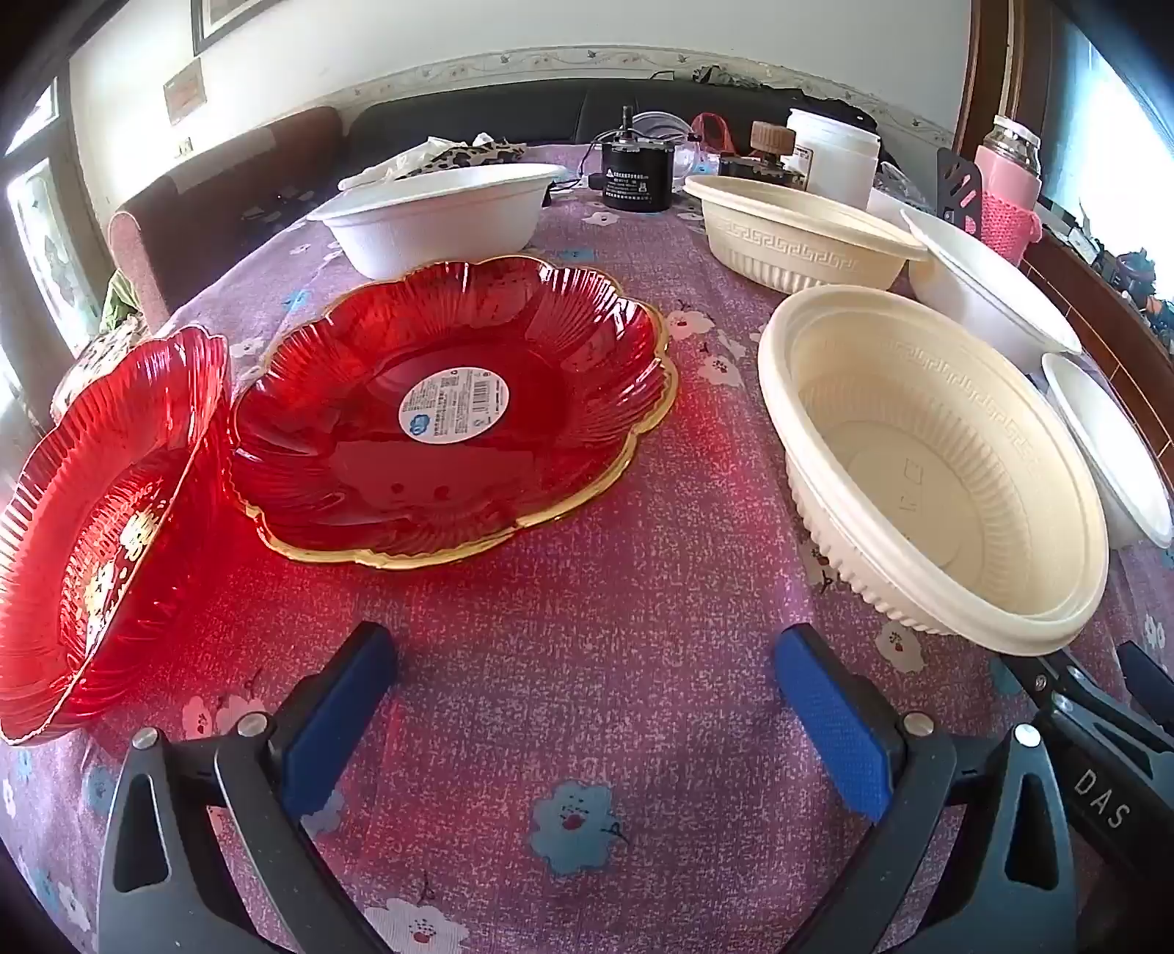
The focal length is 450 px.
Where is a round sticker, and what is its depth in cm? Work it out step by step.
Location: (447, 418)
Edge pixels: (399, 423), (508, 387)
Size in pixels = sqrt((508 - 399)^2 + (423 - 387)^2) = 115 px
Real size: about 4.4 cm
Distance = focal length * real size / size in pixels = 450 * 4.4 / 115 = 17.2 cm
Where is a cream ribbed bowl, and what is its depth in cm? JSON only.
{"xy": [932, 461], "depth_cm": 14.9}
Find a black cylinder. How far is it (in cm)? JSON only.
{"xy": [634, 172], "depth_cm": 27.7}
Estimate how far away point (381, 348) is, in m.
0.183
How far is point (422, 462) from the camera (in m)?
0.147
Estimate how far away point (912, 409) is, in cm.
15.5
